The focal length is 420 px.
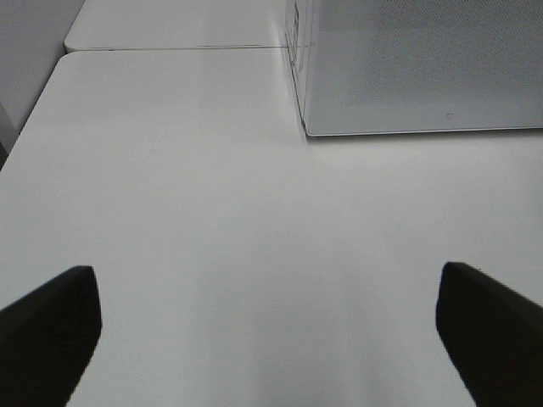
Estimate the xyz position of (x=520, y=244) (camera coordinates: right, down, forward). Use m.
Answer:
(0.229, 0.054, 0.386)

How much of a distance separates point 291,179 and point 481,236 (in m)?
0.193

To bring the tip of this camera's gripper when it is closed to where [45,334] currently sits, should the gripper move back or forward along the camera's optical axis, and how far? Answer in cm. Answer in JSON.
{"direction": "back", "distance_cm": 2.8}

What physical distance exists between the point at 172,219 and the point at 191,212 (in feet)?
0.065

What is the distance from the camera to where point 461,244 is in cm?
38.8

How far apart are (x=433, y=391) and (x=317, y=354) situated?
8.7 centimetres

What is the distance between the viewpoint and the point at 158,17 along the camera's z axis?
0.727m

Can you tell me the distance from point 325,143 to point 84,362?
408 millimetres

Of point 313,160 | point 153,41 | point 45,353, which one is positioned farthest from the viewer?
point 153,41

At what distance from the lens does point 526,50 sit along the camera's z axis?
0.418 m

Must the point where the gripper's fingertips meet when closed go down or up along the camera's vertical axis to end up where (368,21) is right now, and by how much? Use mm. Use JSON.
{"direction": "up", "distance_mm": 184}

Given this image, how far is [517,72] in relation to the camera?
17.14 inches

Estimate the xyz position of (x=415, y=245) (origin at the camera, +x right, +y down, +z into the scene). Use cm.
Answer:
(13.6, 5.6, 39.2)

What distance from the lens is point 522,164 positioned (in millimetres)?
451

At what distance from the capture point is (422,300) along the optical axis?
0.356m

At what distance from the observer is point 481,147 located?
1.550 ft

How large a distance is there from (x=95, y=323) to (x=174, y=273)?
27.4 cm

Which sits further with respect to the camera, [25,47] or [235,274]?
[25,47]

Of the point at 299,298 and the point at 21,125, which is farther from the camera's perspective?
the point at 21,125

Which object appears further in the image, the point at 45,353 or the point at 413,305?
the point at 413,305

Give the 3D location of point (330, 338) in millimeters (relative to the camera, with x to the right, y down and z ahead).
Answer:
(48, 123, 338)

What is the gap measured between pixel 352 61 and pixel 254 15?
1.160 ft

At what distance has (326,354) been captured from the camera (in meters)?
0.329

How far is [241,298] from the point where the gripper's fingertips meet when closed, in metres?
0.254

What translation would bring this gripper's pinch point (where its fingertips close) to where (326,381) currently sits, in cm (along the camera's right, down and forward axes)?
(4.2, 11.6, 19.5)

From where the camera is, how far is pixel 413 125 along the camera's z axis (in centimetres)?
48.1

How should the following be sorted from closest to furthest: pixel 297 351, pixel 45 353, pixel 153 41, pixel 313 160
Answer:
pixel 45 353 → pixel 297 351 → pixel 313 160 → pixel 153 41
